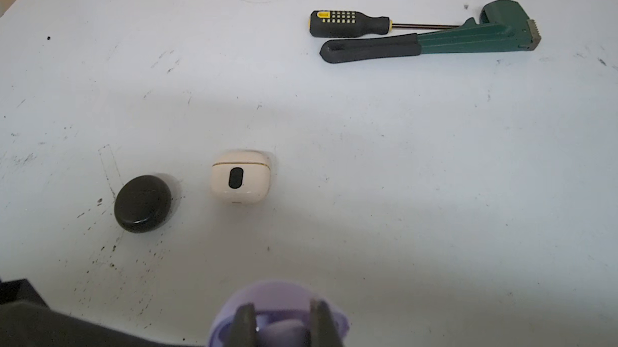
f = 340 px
- Would someone who claims the flat round black case @ (143, 210) lies right of the image centre be mistaken?
A) no
B) yes
- B
- Moving at the same steady speed straight from the camera, which could the gripper reach last, the black grip or the tiny pale lavender plastic earbud @ (283, 345)?
A) the tiny pale lavender plastic earbud
B) the black grip
- B
- If the image is covered over from the bottom upward, is the black grip hidden before the tiny pale lavender plastic earbud @ (283, 345)?
A) yes
B) no
- B
- Is the left half of the image free of the flat round black case @ (143, 210)?
A) no
B) yes
- A
- Which side of the tiny pale lavender plastic earbud @ (283, 345), right or left as the camera sees it, would you poke so that it slides closer to the black grip?
A) left
B) right
- A
